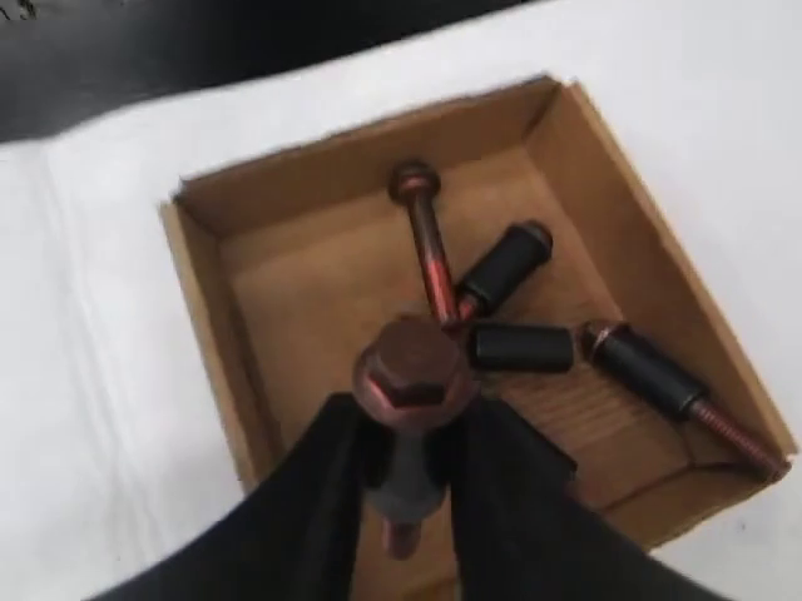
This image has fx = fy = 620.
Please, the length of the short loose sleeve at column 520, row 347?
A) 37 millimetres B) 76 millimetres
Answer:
A)
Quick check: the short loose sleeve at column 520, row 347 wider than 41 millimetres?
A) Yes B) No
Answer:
B)
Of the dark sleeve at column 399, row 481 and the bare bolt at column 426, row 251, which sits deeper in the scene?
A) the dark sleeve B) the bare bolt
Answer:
B)
